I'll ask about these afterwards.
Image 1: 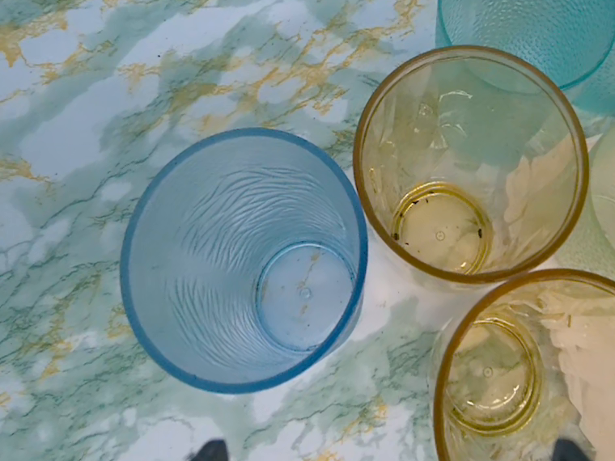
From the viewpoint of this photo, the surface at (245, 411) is thirty-two centimetres away.
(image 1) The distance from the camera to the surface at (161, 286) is twenty-two centimetres.
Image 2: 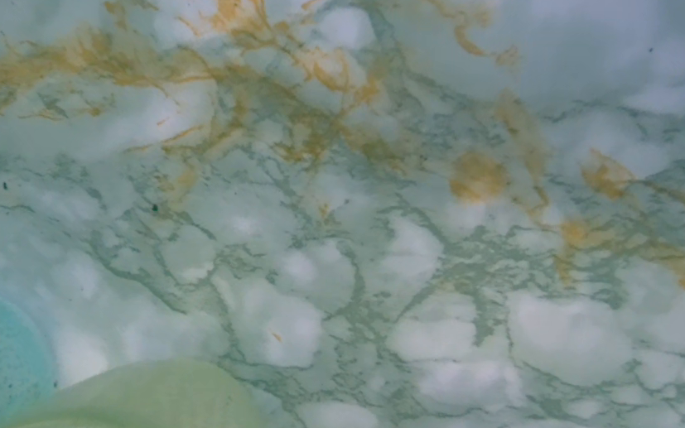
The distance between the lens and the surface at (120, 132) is seventeen centimetres.
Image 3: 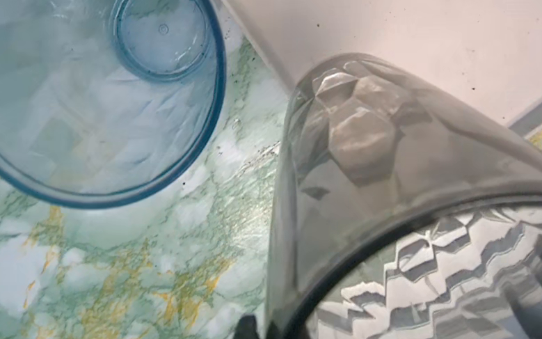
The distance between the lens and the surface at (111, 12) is twenty-six centimetres.
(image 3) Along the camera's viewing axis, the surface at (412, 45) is twenty-seven centimetres out.
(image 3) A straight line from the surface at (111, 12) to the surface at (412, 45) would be eighteen centimetres long.
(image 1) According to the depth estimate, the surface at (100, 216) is thirty-five centimetres from the camera.
